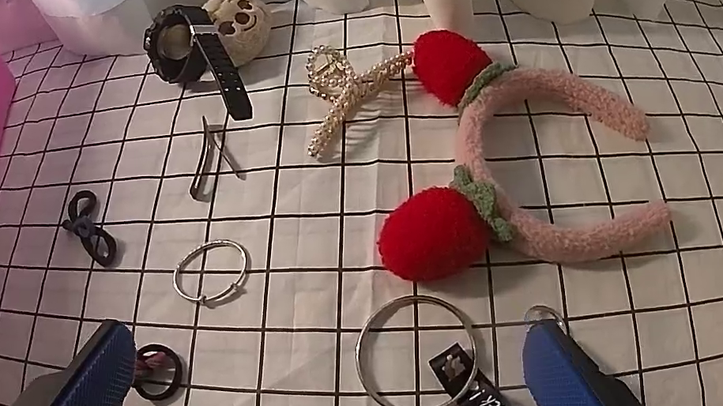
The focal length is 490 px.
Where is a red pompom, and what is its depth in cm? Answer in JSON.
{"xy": [434, 235], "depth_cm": 27.2}
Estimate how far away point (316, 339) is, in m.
0.288
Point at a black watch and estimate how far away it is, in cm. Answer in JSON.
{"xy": [201, 50], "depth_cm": 35.0}
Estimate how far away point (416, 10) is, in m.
0.410
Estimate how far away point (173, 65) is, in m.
0.397
